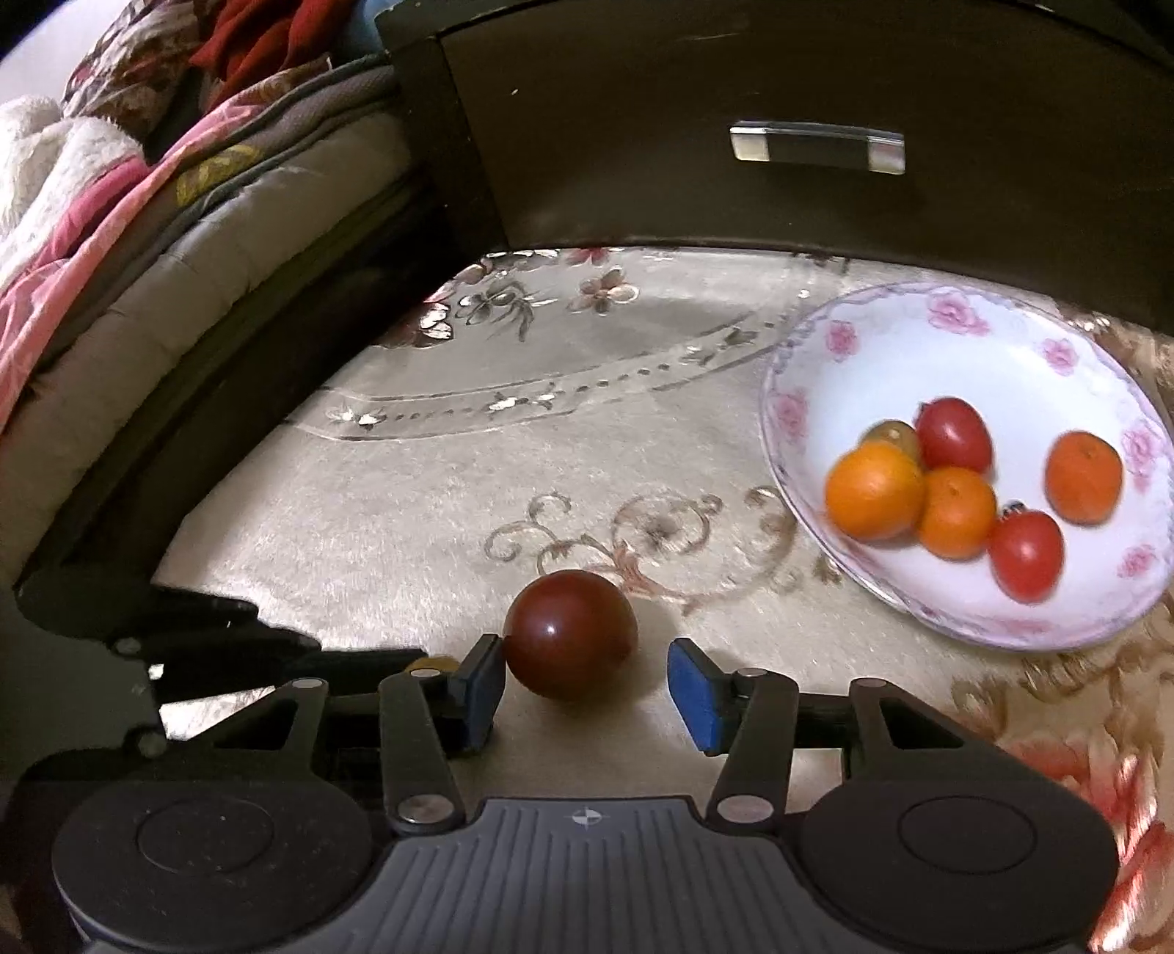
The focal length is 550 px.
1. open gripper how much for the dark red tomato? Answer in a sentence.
To grasp the dark red tomato, the gripper must open about 3 cm.
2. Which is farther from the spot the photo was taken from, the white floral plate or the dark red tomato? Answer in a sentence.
Comparing the white floral plate with the dark red tomato, the object at greater depth is the white floral plate.
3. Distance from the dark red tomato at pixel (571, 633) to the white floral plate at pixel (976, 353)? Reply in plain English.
Straight-line distance, the white floral plate to the dark red tomato: 22 cm.
